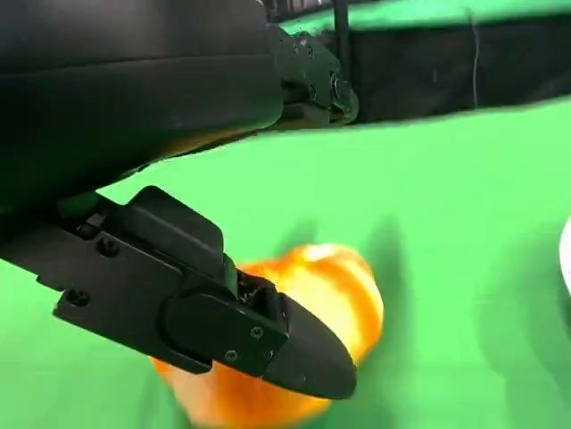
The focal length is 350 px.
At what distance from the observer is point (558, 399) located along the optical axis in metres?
0.13

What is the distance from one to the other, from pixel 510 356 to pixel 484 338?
0.01 metres

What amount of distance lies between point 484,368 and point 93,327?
0.477ft

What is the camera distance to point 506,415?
125mm

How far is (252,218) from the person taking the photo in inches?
11.77

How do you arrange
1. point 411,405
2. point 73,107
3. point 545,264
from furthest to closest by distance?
point 545,264, point 411,405, point 73,107

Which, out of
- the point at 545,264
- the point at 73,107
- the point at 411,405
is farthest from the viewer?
the point at 545,264

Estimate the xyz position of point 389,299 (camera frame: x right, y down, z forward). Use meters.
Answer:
(0.053, 0.045, 0.187)

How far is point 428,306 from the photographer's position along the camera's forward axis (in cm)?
17.9

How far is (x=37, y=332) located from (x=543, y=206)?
0.34 metres

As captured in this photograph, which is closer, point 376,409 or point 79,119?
point 79,119

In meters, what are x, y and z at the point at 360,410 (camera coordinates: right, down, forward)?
(0.028, 0.077, 0.137)

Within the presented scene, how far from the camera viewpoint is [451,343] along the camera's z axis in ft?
0.51

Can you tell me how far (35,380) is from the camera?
0.19 metres

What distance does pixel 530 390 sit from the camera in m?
0.13

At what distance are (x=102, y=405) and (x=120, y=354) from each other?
0.03 metres

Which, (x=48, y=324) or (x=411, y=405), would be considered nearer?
(x=411, y=405)

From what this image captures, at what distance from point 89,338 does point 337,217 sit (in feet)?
0.60

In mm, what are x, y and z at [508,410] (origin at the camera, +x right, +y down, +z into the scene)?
(80, 71, 126)

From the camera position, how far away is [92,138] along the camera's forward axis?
0.06 meters

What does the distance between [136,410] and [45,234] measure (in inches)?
4.92

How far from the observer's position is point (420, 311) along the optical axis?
0.580ft

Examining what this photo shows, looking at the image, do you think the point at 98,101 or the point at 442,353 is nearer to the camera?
the point at 98,101
